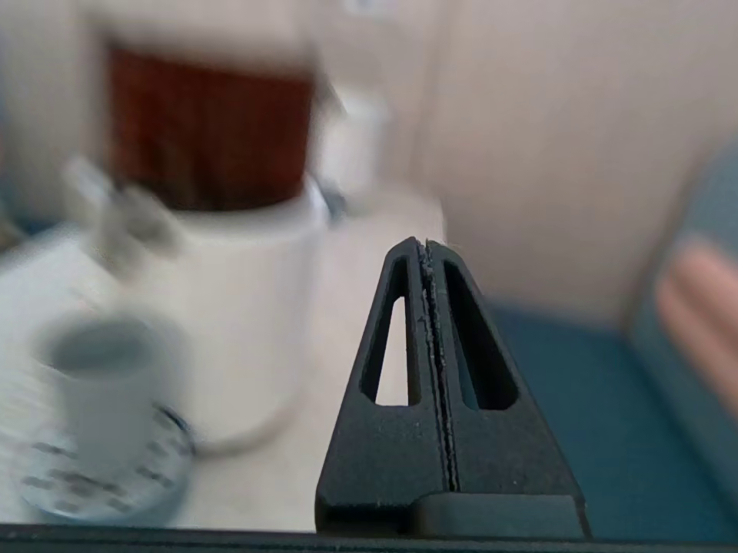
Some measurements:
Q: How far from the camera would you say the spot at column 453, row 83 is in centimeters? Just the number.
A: 117.6
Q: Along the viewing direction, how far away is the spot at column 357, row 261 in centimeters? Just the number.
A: 86.7
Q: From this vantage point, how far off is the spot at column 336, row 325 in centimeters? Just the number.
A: 69.2
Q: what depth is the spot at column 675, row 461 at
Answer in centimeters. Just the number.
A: 93.8
